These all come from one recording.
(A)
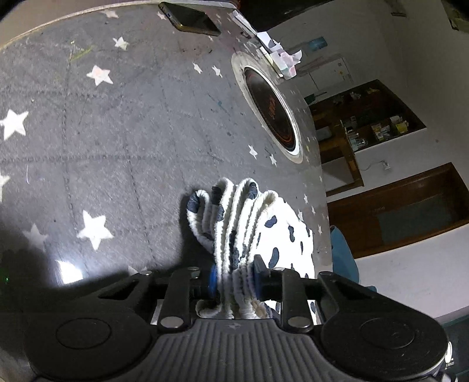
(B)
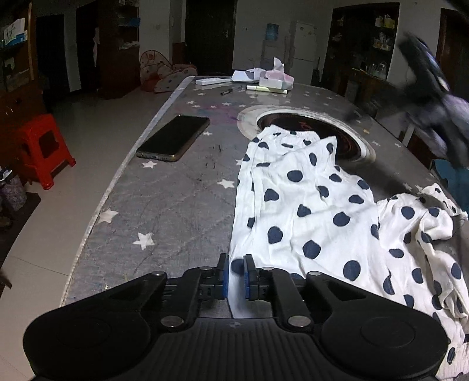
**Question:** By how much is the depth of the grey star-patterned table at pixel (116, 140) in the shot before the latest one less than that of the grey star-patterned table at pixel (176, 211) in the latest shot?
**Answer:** 0.095 m

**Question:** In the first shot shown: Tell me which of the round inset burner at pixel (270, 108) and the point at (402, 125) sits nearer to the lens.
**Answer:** The round inset burner at pixel (270, 108)

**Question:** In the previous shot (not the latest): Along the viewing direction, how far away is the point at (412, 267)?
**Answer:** 1.443 m

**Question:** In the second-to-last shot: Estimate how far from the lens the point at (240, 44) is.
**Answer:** 0.479 m

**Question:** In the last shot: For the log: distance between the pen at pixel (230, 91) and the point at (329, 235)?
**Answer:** 0.587 m

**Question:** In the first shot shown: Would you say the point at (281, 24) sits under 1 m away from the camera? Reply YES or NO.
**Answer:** NO

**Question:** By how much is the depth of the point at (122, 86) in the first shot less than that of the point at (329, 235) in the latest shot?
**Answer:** 0.044 m

